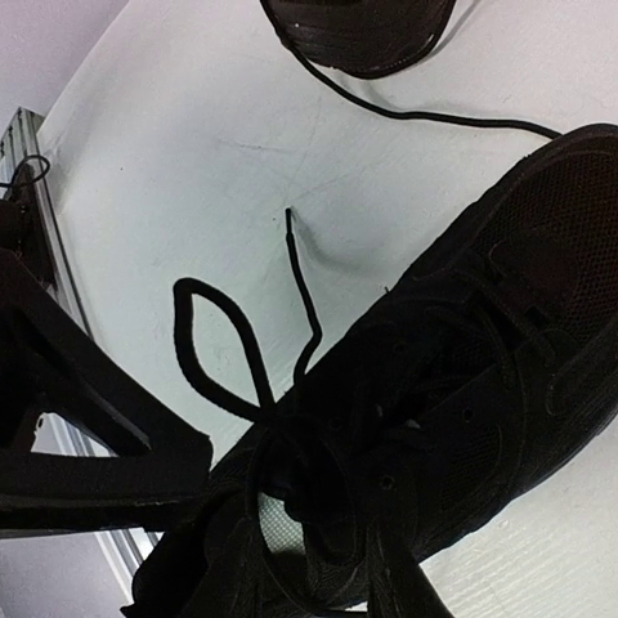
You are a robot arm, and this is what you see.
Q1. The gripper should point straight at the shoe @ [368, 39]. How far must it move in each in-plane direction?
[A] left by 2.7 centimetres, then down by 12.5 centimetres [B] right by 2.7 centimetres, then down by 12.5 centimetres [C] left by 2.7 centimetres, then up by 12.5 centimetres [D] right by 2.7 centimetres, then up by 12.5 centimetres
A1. D

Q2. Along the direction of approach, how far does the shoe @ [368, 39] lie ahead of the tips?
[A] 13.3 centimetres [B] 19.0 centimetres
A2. B

